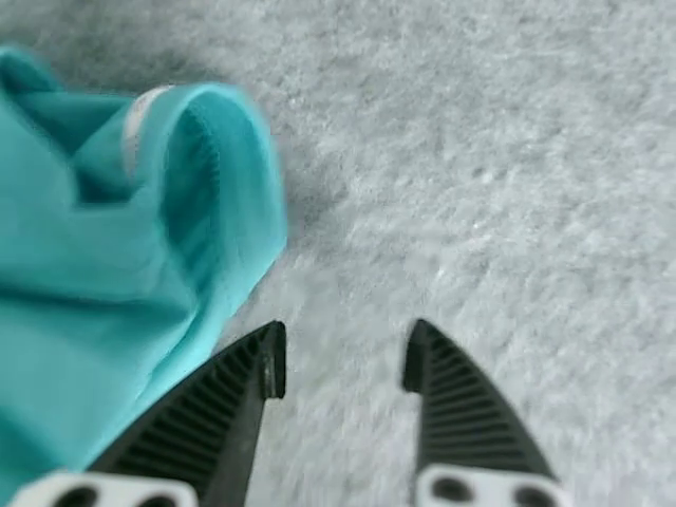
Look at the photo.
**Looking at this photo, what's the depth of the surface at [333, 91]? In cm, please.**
Looks like 16.3 cm.

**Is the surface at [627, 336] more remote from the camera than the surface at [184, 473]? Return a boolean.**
true

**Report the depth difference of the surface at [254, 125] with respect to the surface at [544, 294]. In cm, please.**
I'd say -2.5 cm.

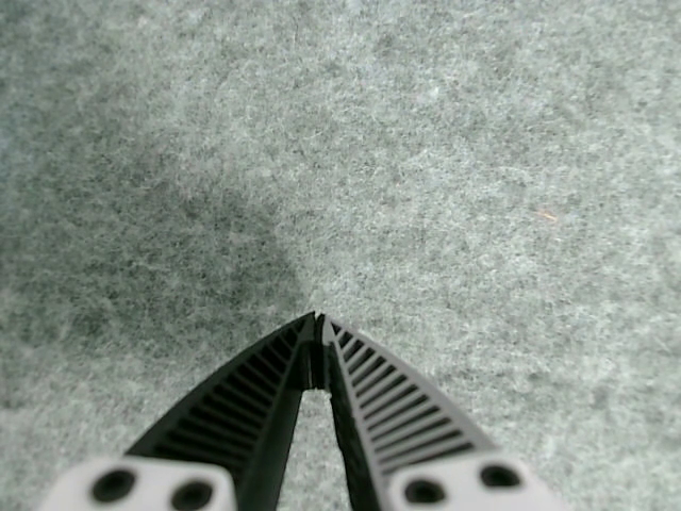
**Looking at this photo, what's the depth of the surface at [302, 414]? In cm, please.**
Looks like 13.6 cm.

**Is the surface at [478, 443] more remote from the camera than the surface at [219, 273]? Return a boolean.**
false

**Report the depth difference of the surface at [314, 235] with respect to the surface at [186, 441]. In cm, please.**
I'd say 5.4 cm.

